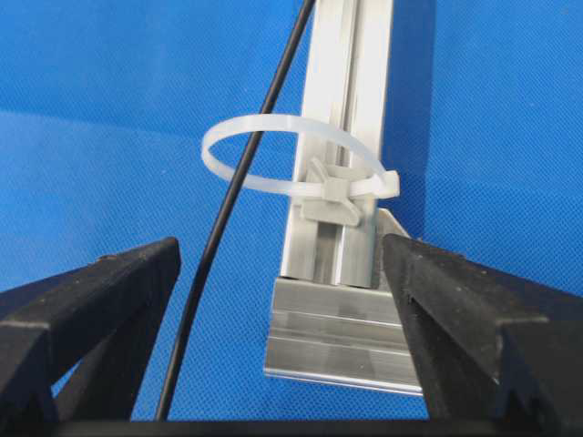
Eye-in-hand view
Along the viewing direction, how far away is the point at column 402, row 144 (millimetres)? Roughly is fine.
about 235 mm

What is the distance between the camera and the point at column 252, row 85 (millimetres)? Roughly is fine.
about 242 mm

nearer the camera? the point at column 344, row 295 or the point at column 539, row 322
the point at column 539, row 322

